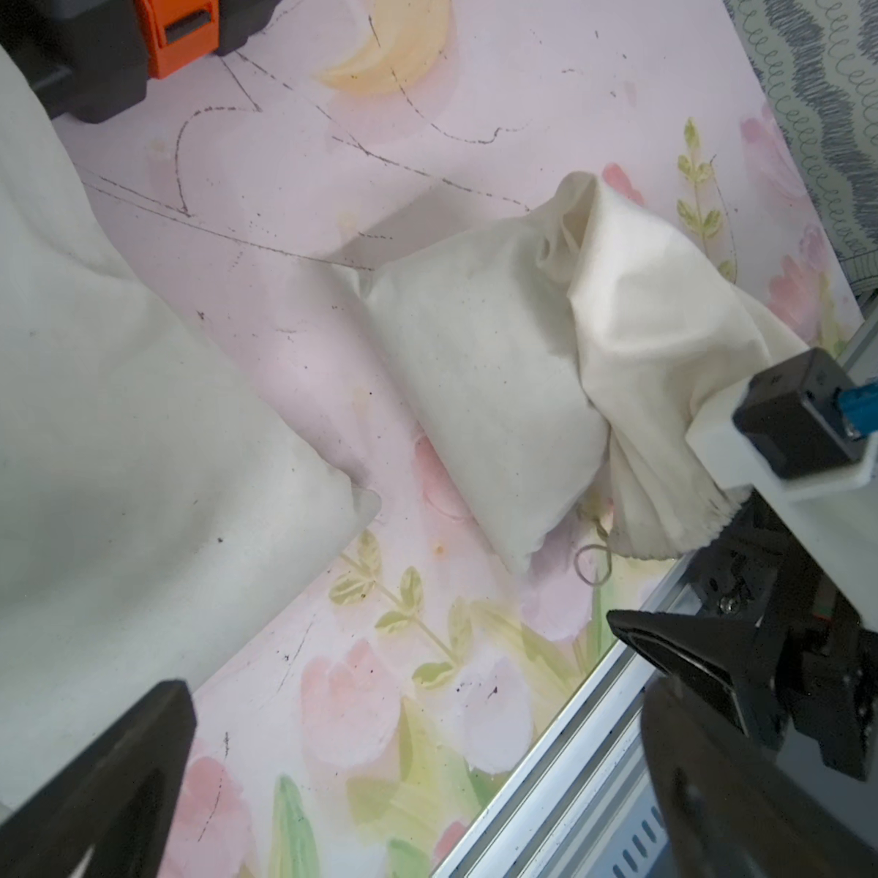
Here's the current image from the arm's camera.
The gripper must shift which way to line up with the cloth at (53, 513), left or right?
That's left.
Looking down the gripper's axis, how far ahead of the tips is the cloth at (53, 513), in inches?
Roughly 2.1 inches.
